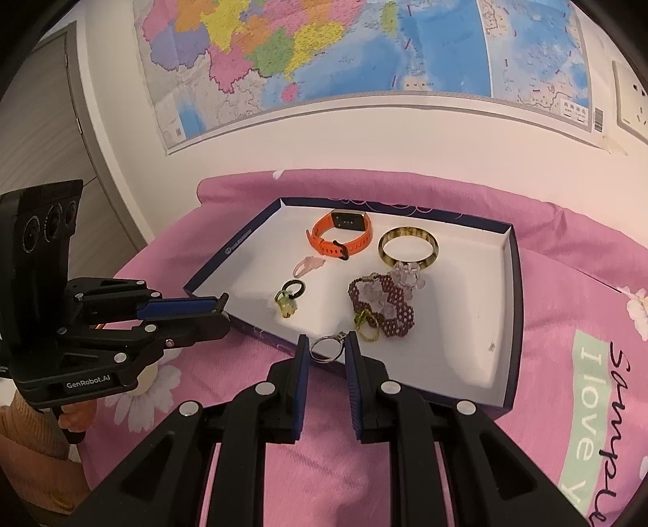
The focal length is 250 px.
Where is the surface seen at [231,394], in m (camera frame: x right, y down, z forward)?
(-0.075, 0.090, 0.172)

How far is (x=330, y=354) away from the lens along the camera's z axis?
12.8 cm

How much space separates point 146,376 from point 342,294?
22.0 centimetres

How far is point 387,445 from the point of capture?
12.7cm

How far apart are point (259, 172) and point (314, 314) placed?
340mm

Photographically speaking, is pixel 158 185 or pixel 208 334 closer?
pixel 208 334

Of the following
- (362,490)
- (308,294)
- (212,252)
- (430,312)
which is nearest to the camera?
(362,490)

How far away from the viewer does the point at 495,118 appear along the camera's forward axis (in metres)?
0.185

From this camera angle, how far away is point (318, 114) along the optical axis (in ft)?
0.988

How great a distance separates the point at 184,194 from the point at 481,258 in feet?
2.605

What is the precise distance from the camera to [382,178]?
30.8 cm

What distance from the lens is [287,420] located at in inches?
2.71

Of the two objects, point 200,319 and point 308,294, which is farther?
point 308,294

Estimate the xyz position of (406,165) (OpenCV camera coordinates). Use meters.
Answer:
(0.107, -0.153, 0.293)

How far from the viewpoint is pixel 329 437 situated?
0.452 feet

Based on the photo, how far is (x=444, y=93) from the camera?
0.200m

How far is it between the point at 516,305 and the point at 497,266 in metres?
0.069

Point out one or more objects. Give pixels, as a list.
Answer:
- map (324, 61)
- silver key ring (324, 352)
